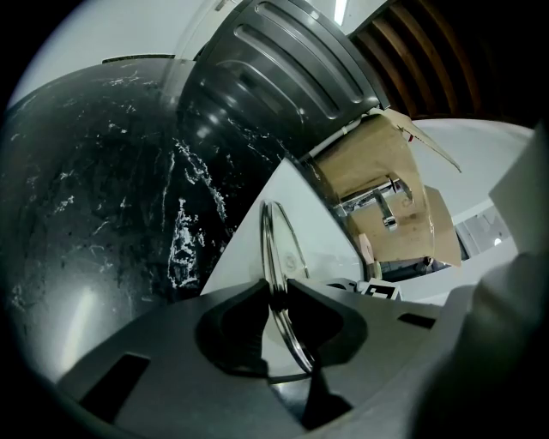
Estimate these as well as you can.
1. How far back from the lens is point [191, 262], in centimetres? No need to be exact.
Estimated at 6 cm.
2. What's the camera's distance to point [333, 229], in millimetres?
Around 328 mm.
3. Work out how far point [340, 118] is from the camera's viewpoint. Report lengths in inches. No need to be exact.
Its depth is about 13 in.
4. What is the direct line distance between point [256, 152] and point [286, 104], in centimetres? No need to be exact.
About 33 cm.
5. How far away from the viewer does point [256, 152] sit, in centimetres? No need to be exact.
Point [256, 152] sits about 15 cm away.
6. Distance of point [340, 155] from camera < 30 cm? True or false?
false
